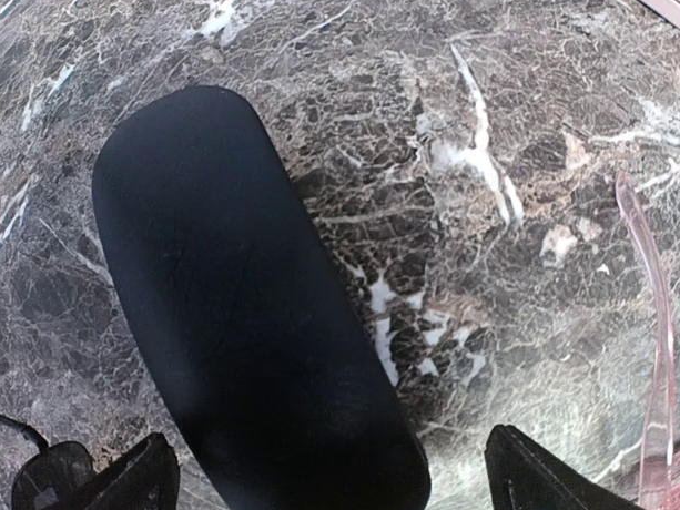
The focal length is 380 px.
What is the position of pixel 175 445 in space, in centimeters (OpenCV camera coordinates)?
(-6.4, 7.6, 12.8)

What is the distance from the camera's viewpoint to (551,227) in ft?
0.398

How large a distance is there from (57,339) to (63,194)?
6.6 centimetres

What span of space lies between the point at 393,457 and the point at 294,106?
11.9cm

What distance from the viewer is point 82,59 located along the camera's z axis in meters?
0.141

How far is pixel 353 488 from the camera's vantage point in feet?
0.304

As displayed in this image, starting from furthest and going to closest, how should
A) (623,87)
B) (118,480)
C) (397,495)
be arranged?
1. (623,87)
2. (397,495)
3. (118,480)

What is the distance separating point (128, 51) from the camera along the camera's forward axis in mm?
138

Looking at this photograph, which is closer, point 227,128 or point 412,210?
point 227,128

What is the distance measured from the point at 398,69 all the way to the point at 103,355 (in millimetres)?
162

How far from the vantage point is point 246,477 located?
0.093m

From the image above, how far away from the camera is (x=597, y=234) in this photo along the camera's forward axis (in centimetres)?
12.0

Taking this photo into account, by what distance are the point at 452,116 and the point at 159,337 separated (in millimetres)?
120

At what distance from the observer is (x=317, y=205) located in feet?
0.420

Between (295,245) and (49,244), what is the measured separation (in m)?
0.124

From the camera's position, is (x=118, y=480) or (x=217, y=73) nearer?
(x=118, y=480)

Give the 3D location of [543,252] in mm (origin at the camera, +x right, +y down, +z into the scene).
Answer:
(71, -1, 121)

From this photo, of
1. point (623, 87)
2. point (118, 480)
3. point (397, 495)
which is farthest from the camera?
point (623, 87)

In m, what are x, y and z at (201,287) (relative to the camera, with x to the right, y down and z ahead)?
(-0.038, 0.009, 0.098)

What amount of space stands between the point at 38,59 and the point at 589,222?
27.7 centimetres

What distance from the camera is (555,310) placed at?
0.120 meters

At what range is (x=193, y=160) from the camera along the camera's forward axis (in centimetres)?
10.2

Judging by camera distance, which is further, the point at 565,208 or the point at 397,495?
the point at 565,208
